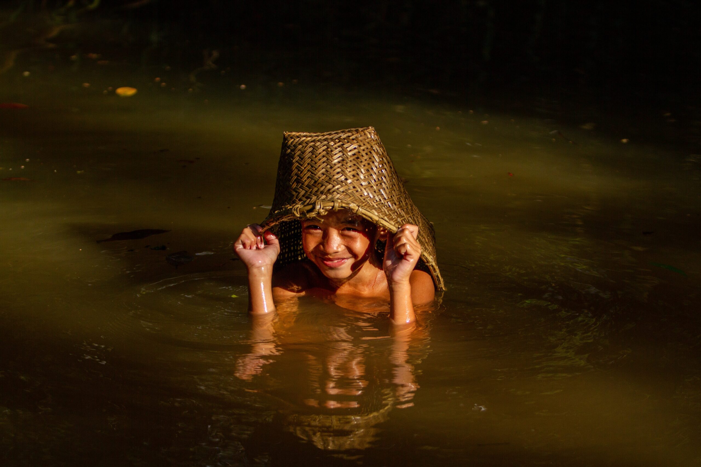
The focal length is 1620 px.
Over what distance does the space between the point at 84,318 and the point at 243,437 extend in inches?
80.0

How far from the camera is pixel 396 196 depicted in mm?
7078

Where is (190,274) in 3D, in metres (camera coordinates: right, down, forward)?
(-0.78, 0.20, 7.95)

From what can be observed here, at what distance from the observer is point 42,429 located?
16.7 feet

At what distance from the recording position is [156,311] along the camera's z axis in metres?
7.05

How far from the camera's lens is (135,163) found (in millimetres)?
11687

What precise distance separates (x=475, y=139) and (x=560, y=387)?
7.67 meters

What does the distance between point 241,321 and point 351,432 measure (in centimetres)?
192

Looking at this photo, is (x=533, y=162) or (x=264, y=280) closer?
(x=264, y=280)

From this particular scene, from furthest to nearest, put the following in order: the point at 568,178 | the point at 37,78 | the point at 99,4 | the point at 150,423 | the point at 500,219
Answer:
1. the point at 99,4
2. the point at 37,78
3. the point at 568,178
4. the point at 500,219
5. the point at 150,423

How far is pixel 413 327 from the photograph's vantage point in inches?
269

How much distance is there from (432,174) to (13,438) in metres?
6.77

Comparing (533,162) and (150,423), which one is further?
(533,162)

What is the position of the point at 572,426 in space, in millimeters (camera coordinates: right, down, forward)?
(720, 627, 5258)

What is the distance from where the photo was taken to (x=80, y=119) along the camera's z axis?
45.4 ft

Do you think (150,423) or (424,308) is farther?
(424,308)

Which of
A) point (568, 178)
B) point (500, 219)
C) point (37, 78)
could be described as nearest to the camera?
point (500, 219)

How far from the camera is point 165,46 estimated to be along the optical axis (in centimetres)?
2075

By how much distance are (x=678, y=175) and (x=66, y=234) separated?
4.64m

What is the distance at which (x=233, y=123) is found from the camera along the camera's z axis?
1403cm

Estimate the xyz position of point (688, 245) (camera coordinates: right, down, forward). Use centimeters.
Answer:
(183, 7, 880)

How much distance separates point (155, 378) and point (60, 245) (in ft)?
9.48

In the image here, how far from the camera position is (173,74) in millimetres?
17578
